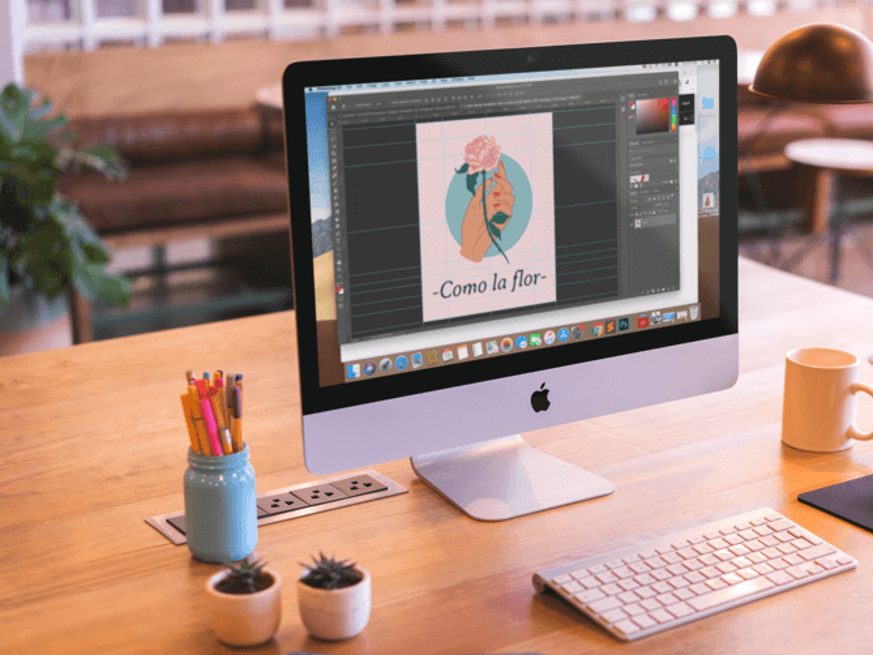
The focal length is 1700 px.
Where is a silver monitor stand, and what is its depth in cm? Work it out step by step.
Pixel: (505, 479)
Edge pixels: (414, 471), (612, 487)
Apparent size = √((612 − 414)² + (487 − 471)²) = 199 px
True size ≈ 19.6 cm
Depth = focal length × true size ÷ apparent size = 1700 × 19.6 ÷ 199 = 167.4 cm
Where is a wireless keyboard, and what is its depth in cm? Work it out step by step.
Pixel: (694, 573)
Edge pixels: (538, 589), (851, 557)
Apparent size = √((851 − 538)² + (589 − 557)²) = 315 px
True size ≈ 27.7 cm
Depth = focal length × true size ÷ apparent size = 1700 × 27.7 ÷ 315 = 149.5 cm
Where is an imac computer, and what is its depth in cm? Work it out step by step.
Pixel: (506, 252)
Edge pixels: (303, 428), (734, 60)
Apparent size = √((734 − 303)² + (428 − 60)²) = 567 px
True size ≈ 53.3 cm
Depth = focal length × true size ÷ apparent size = 1700 × 53.3 ÷ 567 = 159.8 cm
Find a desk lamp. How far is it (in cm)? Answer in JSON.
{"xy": [852, 84], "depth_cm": 178.7}
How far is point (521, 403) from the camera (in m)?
1.633
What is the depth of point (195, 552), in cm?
152.5
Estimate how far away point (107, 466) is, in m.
1.709
